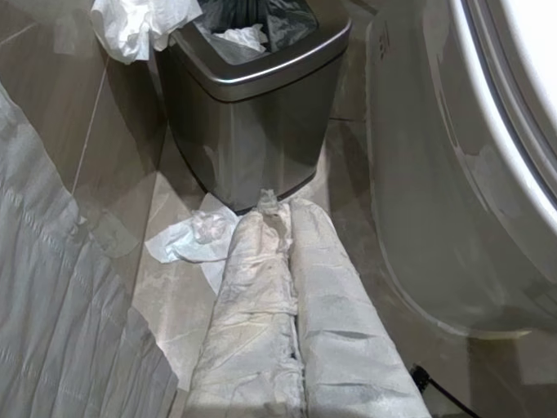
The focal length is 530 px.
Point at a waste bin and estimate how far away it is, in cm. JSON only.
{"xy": [247, 95], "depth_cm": 53.6}
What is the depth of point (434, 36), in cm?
43.2
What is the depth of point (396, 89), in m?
0.702
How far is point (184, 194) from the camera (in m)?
0.816
